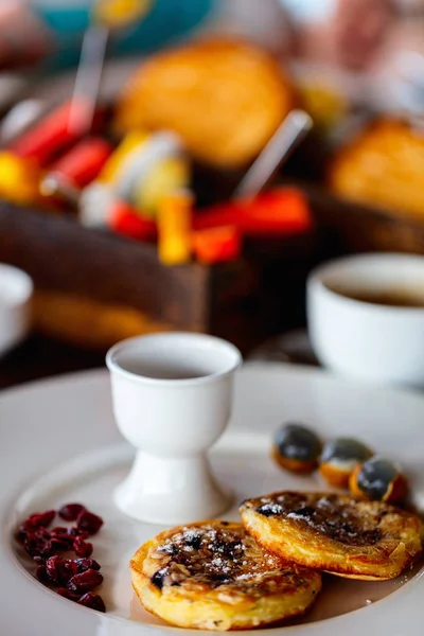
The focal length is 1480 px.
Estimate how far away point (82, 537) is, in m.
0.53
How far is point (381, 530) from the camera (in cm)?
52.8
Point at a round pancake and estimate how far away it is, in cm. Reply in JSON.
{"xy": [217, 579], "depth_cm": 49.1}
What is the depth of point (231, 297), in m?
0.71
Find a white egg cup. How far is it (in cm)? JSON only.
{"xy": [172, 422], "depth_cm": 54.5}
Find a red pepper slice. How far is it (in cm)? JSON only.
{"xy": [262, 213], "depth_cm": 75.8}
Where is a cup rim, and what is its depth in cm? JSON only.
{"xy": [173, 381], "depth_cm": 53.8}
